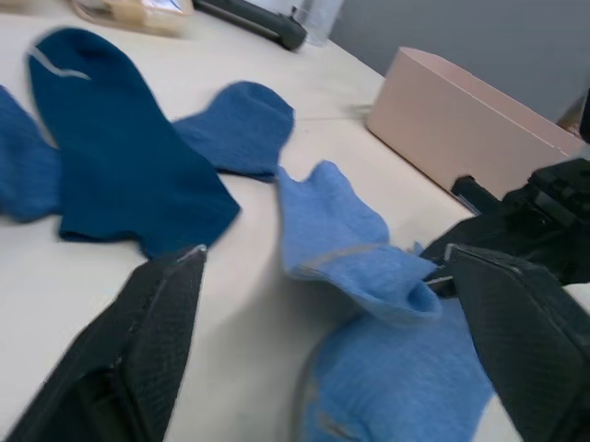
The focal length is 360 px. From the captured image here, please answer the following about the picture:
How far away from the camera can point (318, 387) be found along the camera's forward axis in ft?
0.48

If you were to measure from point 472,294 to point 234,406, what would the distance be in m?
0.10

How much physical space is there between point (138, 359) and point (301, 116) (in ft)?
1.17

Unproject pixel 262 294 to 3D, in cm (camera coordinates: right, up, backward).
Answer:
(-1.7, -3.9, -19.0)

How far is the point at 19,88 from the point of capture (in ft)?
0.75

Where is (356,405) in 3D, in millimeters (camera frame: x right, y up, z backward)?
(25, -74, -144)

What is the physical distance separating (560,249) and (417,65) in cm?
28.7

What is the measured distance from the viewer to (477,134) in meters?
0.36

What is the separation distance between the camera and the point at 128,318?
0.06 m

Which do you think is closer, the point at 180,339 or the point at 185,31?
the point at 180,339

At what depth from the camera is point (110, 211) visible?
182 mm

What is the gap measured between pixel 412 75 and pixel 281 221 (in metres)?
0.26

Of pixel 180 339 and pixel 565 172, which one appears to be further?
pixel 565 172

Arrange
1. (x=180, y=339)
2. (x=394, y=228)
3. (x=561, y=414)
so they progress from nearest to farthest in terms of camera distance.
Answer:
(x=561, y=414) < (x=180, y=339) < (x=394, y=228)

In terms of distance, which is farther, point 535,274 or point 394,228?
point 394,228

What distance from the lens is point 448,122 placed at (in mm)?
378

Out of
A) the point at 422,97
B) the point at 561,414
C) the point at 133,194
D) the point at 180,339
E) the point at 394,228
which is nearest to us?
the point at 561,414

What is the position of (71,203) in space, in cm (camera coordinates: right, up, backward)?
(-10.9, 0.8, -17.6)

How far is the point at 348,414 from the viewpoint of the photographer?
14.0 cm

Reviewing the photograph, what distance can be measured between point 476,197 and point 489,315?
0.13 m

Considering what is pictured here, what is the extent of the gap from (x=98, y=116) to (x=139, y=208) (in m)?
0.09

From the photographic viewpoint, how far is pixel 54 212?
0.17m

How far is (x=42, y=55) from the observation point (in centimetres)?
24.7
